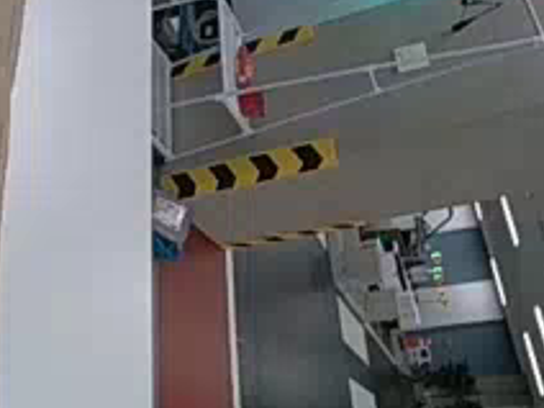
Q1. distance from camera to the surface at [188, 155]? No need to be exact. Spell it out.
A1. Two hundred forty-nine centimetres

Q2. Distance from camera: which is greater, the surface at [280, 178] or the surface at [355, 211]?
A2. The surface at [355, 211]

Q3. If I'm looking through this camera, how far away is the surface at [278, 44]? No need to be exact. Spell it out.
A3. Two hundred sixty-two centimetres

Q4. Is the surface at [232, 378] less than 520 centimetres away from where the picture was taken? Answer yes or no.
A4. Yes

